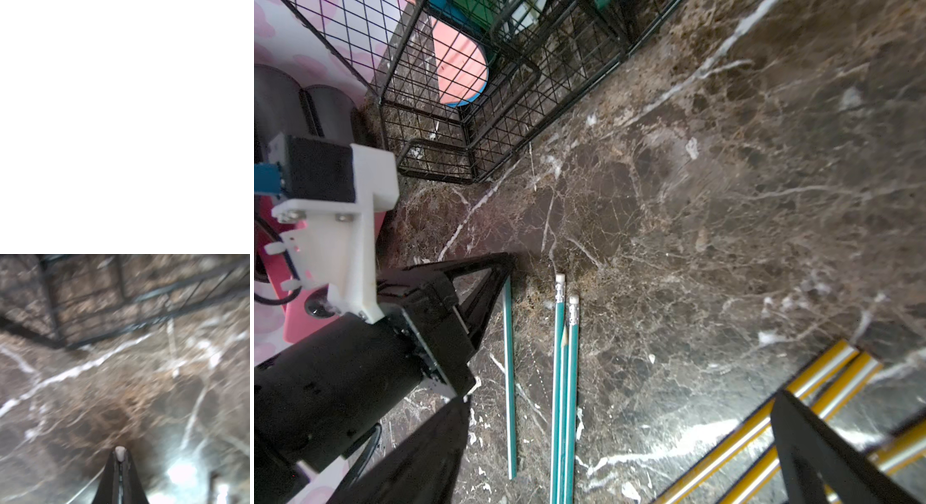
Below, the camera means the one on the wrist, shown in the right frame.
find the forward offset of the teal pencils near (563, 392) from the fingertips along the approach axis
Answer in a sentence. In the gripper's forward direction, the gap from the tips to the teal pencils near (563, 392) measures 8.6 centimeters.
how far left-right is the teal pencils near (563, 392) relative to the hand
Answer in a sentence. In the left-right direction, the teal pencils near (563, 392) are displaced from the claw by 3.7 centimeters to the left.
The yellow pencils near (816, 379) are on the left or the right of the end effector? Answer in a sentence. To line up with the yellow pencils near (816, 379), the gripper must shift right.
